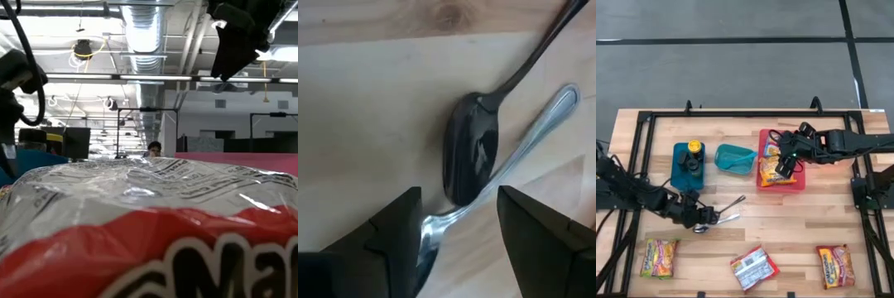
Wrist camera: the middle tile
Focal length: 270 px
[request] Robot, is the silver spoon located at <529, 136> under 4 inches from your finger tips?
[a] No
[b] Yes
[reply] b
